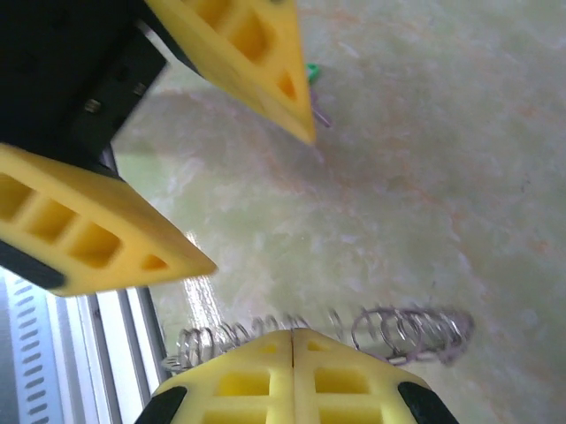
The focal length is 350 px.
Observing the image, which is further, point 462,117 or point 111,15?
point 462,117

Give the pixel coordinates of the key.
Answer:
[311,69]

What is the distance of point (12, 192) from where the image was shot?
0.282 feet

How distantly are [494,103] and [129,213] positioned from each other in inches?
13.03

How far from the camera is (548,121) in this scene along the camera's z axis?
297mm

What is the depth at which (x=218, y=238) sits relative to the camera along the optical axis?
314 mm

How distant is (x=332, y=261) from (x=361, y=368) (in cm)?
22.3

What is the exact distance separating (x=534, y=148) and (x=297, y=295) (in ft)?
0.78

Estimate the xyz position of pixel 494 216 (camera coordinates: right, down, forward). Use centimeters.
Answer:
(17.2, 0.4, 28.1)

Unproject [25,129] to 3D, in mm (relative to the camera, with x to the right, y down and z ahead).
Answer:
(-84, -27, 110)

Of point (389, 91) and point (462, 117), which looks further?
point (389, 91)

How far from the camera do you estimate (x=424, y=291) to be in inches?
10.73

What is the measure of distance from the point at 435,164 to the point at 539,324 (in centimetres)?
14.6

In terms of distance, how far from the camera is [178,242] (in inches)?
4.11

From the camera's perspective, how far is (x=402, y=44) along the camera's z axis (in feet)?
1.13

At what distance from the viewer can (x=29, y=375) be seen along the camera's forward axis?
305mm

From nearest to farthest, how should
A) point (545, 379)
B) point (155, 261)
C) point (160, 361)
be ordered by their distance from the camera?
1. point (155, 261)
2. point (545, 379)
3. point (160, 361)

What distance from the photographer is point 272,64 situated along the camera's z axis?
90mm
